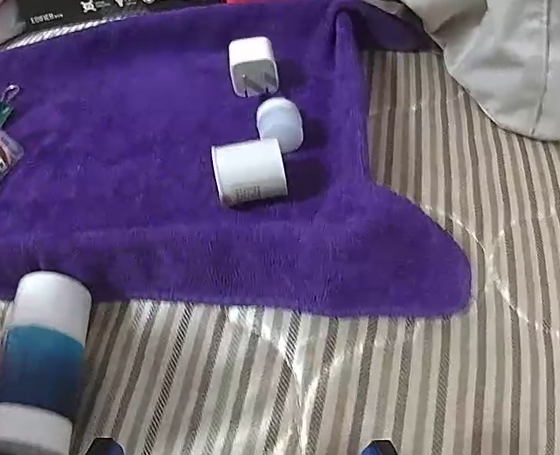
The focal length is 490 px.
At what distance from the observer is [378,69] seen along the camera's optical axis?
1.022 ft

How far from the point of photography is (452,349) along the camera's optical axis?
7.29 inches

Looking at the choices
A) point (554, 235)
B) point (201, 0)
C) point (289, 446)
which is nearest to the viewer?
point (289, 446)

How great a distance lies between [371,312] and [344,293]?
0.015 m

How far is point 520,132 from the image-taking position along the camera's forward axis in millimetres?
260

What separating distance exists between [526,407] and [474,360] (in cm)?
3.0

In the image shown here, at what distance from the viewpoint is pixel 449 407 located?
0.561ft

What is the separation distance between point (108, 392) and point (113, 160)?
142 mm

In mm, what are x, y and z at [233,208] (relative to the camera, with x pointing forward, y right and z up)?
(238, -23, 9)

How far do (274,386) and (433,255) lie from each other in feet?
0.274

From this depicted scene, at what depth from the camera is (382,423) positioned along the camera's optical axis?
169mm

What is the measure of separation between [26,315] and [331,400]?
129 mm

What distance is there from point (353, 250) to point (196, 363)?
0.260ft

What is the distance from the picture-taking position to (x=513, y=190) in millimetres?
238

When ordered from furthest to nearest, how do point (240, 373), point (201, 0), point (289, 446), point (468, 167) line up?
point (201, 0) → point (468, 167) → point (240, 373) → point (289, 446)

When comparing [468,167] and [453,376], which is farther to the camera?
[468,167]

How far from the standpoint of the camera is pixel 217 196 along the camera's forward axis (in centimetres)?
24.5

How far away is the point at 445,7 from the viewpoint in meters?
0.239

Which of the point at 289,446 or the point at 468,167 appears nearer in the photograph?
the point at 289,446

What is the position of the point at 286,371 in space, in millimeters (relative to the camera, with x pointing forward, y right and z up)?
(187, 3, -57)

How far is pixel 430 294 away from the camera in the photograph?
0.192m

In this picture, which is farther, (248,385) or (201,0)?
(201,0)

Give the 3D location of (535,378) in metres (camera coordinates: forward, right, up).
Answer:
(0.174, 0.107, -0.057)
